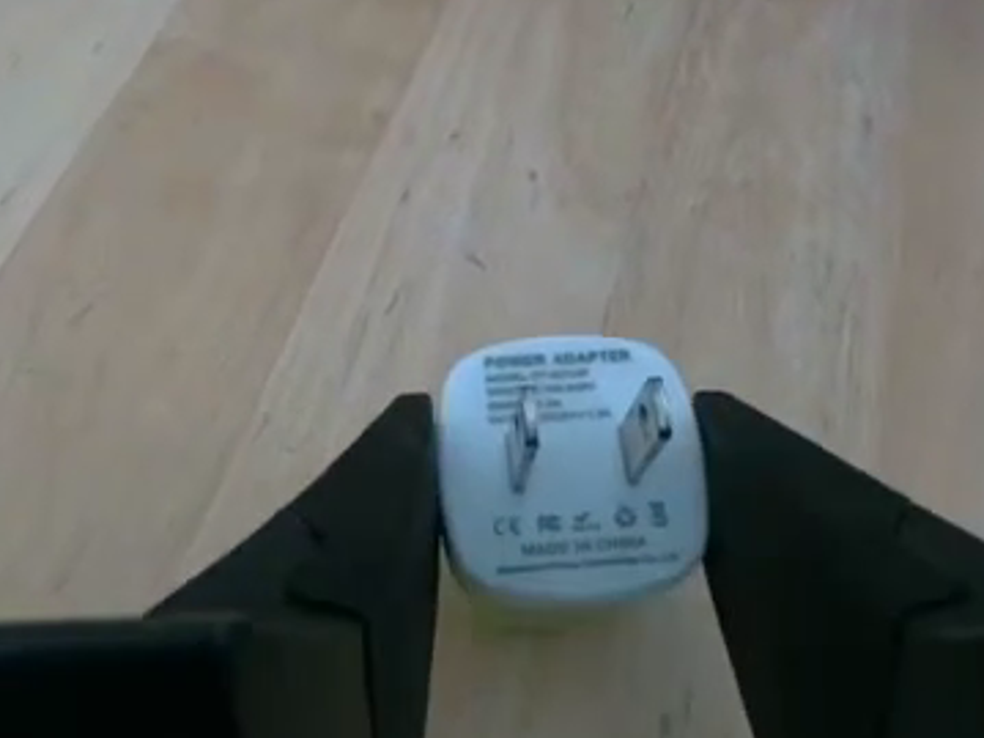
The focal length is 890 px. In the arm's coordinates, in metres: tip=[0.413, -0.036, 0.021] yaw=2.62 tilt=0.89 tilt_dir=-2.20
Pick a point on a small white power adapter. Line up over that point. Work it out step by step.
Small white power adapter: pixel (574, 465)
Going straight down, the gripper lands at: (561, 424)
Gap right in the image ≈ -0.002 m
Gap up in the image ≈ -0.009 m
Image right, in the arm's axes = (cos(yaw), sin(yaw)) = (cos(2.62), sin(2.62)) = (-0.867, 0.498)
Image up, in the arm's axes = (-sin(yaw), cos(yaw)) = (-0.498, -0.867)
Move = gap right × image right + gap up × image up = -0.002 × (-0.867, 0.498) + (-0.009) × (-0.498, -0.867) = (0.006, 0.007) m
Target = tip + move = (0.413, -0.036) + (0.006, 0.007) = (0.419, -0.029) m
Length of the move = √(0.006² + 0.007²) = 0.009 m
Already lined up (within 0.02 m)? 0.009 < 0.02, so yes
